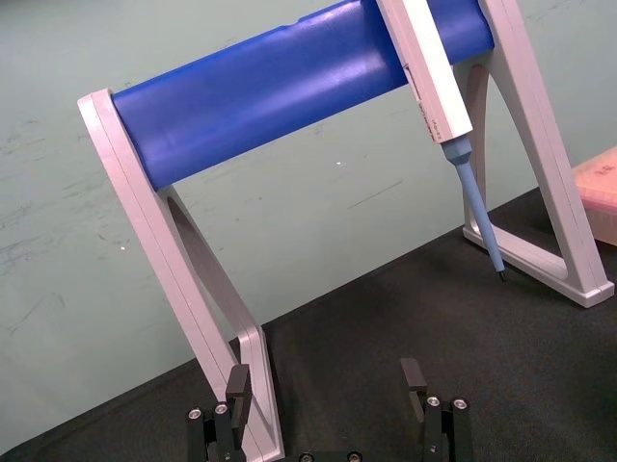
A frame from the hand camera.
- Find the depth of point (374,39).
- ~0.265 m
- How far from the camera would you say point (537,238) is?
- ~0.362 m
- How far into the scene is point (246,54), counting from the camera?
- ~0.259 m
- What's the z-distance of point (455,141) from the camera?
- ~0.234 m
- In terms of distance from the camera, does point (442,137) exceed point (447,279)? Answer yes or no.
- No
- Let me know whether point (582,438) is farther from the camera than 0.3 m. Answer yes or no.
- No
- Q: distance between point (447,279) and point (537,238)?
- ~0.093 m
